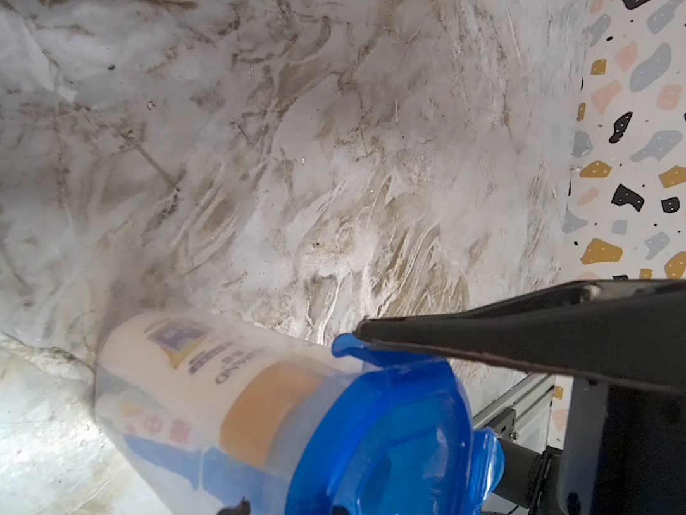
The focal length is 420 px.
Q: farther from camera: the gold-capped bottle at pixel (214,367) or the blue lid at pixel (385,471)? Reply in plain English.
A: Comparing how far the gold-capped bottle at pixel (214,367) and the blue lid at pixel (385,471) are from the camera, the farther is the gold-capped bottle.
Q: Tell me if pixel (414,267) is farther away than pixel (23,99).
A: Yes
Q: Which of pixel (433,342) or pixel (671,196) is the shorter distance from the camera? Reply in plain English.
A: Of pixel (433,342) and pixel (671,196), the one in front from the camera's view is pixel (433,342).
Q: I'd like the distance from the camera to pixel (248,158). Reply in plain English.
A: Pixel (248,158) is at a depth of 241 millimetres.
Q: How far off is pixel (473,37) from whoever took this picture? Reply in plain English.
A: In this image, the depth of pixel (473,37) is roughly 431 millimetres.
